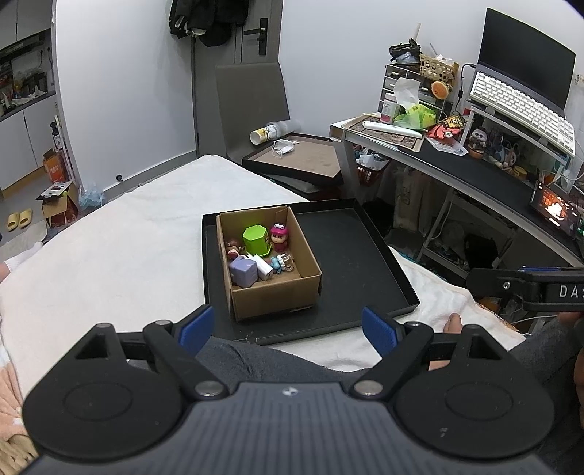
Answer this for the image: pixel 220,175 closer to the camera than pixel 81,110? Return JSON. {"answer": true}
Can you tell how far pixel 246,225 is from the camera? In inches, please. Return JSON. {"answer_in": 23.1}
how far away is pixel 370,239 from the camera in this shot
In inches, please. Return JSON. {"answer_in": 26.8}
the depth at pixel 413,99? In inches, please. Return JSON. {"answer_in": 27.1}
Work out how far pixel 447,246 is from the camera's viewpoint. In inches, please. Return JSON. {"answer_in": 37.0}
